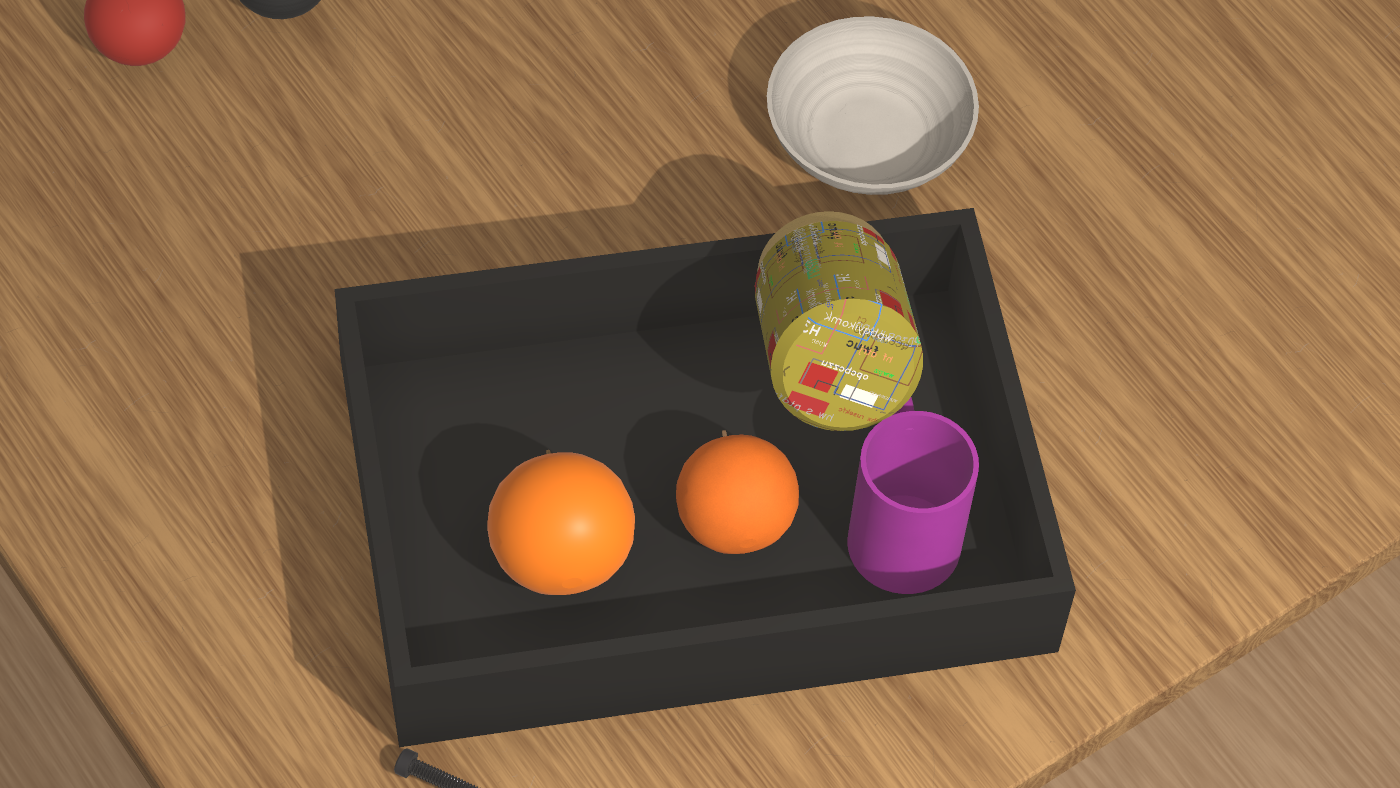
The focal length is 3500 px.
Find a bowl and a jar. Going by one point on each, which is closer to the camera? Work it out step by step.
Bowl: pixel (872, 104), depth ≈ 220.0 cm
Jar: pixel (836, 322), depth ≈ 192.9 cm
Compare the depths: 192.9 < 220.0
Closer to the camera: jar
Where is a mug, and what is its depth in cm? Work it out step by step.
Location: (915, 478)
Edge pixels: (891, 591), (930, 412)
Span in the image = √((930 - 891)² + (591 - 412)²) = 183 px
Actual span ≈ 11.0 cm
Distance from the camera = focal length × actual span / span in the image = 3500 × 11.0 / 183 = 210.4 cm
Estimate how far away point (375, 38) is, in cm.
221.5
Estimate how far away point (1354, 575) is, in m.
2.06
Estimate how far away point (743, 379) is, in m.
2.09
